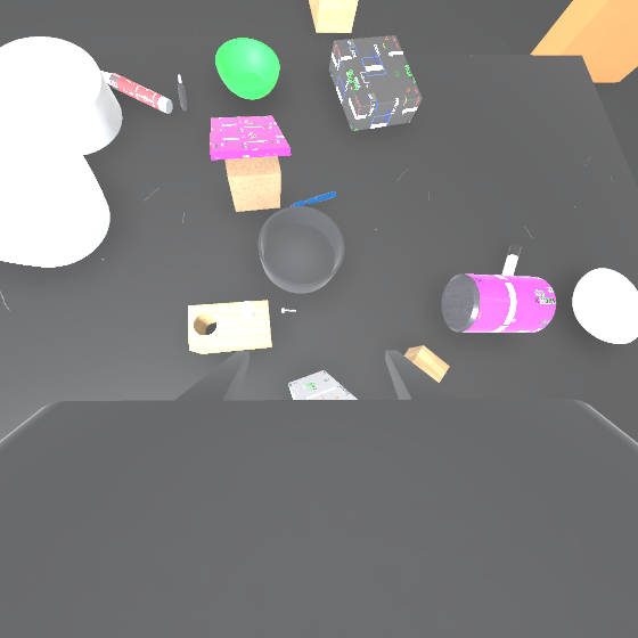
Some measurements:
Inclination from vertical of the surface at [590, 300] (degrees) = 90
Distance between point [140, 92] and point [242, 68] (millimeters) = 147
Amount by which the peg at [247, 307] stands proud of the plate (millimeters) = 21
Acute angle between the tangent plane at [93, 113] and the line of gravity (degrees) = 0
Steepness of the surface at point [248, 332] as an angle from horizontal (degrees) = 0
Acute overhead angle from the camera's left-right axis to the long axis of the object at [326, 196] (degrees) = 23
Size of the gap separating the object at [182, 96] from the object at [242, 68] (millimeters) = 54
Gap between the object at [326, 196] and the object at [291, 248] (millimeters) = 19
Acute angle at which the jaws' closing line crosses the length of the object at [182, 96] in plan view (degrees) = 78
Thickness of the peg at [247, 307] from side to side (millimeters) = 14
